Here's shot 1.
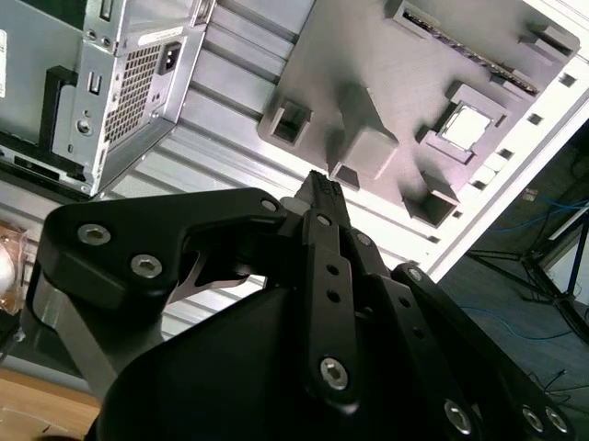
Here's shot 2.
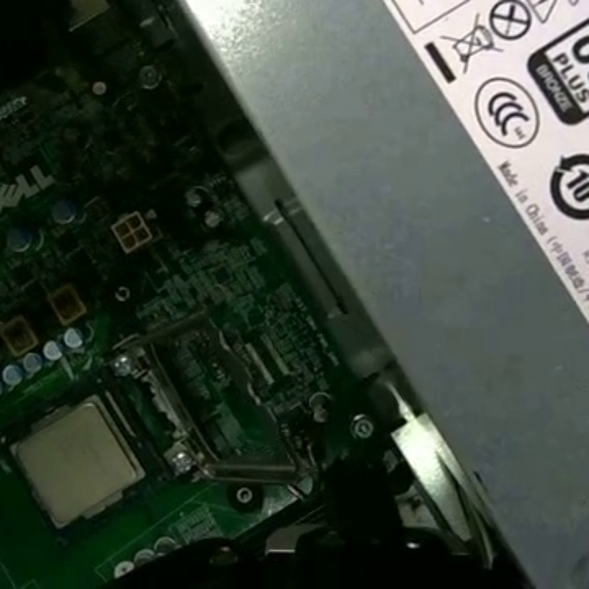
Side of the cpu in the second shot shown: left.
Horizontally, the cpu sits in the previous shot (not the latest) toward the right.
